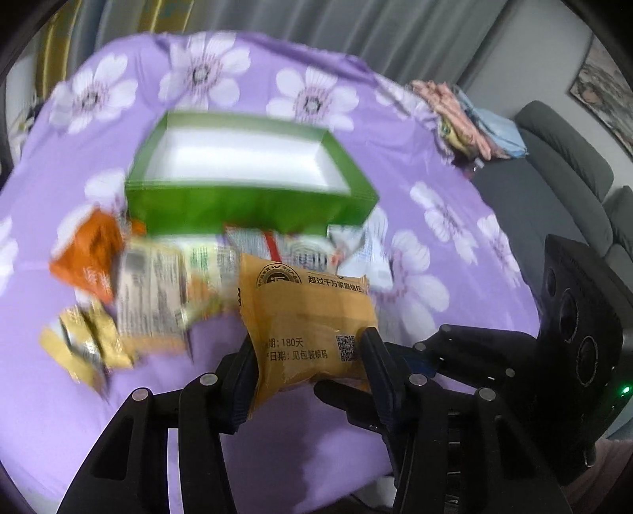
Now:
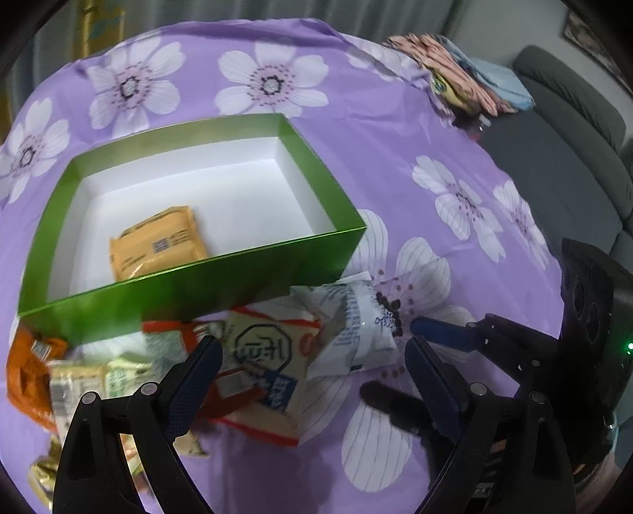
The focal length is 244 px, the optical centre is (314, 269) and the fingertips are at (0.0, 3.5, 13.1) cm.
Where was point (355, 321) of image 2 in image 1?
[370, 247]
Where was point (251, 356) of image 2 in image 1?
[300, 259]
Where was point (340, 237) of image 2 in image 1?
[362, 202]
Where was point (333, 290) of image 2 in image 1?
[356, 232]
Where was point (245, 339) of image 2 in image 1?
[297, 247]
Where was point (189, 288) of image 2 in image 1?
[264, 205]
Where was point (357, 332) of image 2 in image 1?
[370, 254]
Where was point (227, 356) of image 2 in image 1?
[286, 255]
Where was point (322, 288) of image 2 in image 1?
[349, 230]
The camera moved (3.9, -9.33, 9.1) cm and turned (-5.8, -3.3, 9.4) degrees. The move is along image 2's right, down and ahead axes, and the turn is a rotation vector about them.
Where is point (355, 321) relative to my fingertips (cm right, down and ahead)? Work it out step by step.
Same point in image 1: (370, 247)
Lens distortion: small
With the camera's turn undone = (370, 247) rotated by (5.8, 3.3, -9.4) degrees = (379, 211)
Shift in y = 211 - 321 = -110 px
Pixels from centre = 211 - 269 = -58 px
Depth = (focal length × move down - pixels from centre × move ahead) / shift = (244 × (-9.33) - (-58) × 9.1) / (-110) = (-2276.52 - (-527.8)) / (-110) = -1748.72 / (-110) = 15.9 cm
Right of the camera = (x - centre x) × depth / focal length = (355 - 314) × 15.9 / 244 = 2.7 cm
Down from the camera = (y - centre y) × depth / focal length = (321 - 269) × 15.9 / 244 = 3.4 cm
From the fingertips = (right, down, depth) - fingertips = (2.7, 3.4, 15.9) - (0.0, 3.5, 13.1) = (2.7, -0.1, 2.8) cm
Between the fingers? no
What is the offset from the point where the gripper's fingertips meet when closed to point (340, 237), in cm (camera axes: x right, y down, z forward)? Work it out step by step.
Same point in image 1: (362, 202)
Lens distortion: too large to triangulate
Estimated depth ≈ 15.7 cm
Right of the camera = (x - centre x) × depth / focal length = (340 - 314) × 15.7 / 244 = 1.7 cm
Down from the camera = (y - centre y) × depth / focal length = (237 - 269) × 15.7 / 244 = -2.1 cm
From the fingertips = (right, down, depth) - fingertips = (1.7, -2.1, 15.7) - (0.0, 3.5, 13.1) = (1.7, -5.6, 2.6) cm
Between the fingers? no
